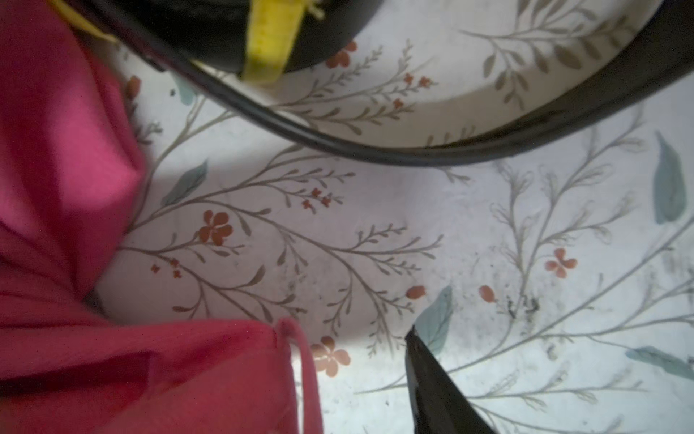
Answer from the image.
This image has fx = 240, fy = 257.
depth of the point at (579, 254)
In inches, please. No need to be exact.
I'd estimate 4 inches.
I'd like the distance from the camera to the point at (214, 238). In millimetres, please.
It's about 113 millimetres away.
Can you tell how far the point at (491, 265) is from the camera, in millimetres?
It's roughly 108 millimetres from the lens.
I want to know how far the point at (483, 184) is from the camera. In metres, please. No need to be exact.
About 0.11 metres from the camera.
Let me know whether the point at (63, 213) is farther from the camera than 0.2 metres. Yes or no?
No.
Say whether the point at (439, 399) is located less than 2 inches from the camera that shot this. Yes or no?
No.
